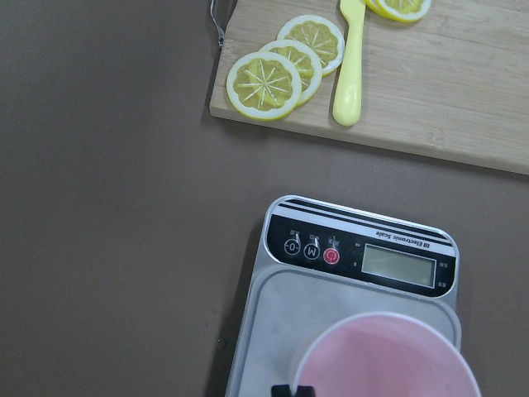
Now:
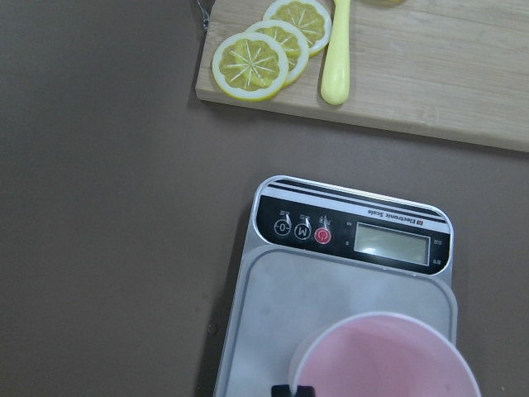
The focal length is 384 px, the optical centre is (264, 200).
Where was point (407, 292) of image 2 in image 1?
[413, 315]
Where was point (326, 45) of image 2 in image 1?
[339, 65]
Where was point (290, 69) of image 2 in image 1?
[303, 89]
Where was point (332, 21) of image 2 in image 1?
[345, 41]
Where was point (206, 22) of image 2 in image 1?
[221, 39]
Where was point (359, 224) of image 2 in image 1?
[367, 245]
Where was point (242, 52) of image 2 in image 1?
[256, 71]
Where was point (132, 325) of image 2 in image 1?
[143, 338]
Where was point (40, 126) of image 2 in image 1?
[57, 139]
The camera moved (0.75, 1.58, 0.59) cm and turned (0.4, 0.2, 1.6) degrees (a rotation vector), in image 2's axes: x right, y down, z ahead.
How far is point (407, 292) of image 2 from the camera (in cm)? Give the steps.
Match in image 1: (413, 315)
Lens distortion: small
With the camera's turn undone = (413, 315) rotated by (-0.4, -0.2, -1.6) degrees = (415, 314)
Disparity in y = 314 - 292 = 22 px
Pixels from centre = 314 - 200 = 114 px
Depth = (focal length × move down - pixels from centre × move ahead) / disparity = (384 × 1.58 - 114 × 0.59) / 22 = (606.72 - 67.26) / 22 = 539.46 / 22 = 24.5 cm
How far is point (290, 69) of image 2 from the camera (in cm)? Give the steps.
Match in image 1: (303, 89)
Lens distortion: small
With the camera's turn undone = (303, 89) rotated by (-0.4, -0.2, -1.6) degrees = (299, 91)
Disparity in y = 91 - 69 = 22 px
Pixels from centre = 91 - 200 = -109 px
Depth = (focal length × move down - pixels from centre × move ahead) / disparity = (384 × 1.58 - (-109) × 0.59) / 22 = (606.72 - (-64.31)) / 22 = 671.03 / 22 = 30.5 cm
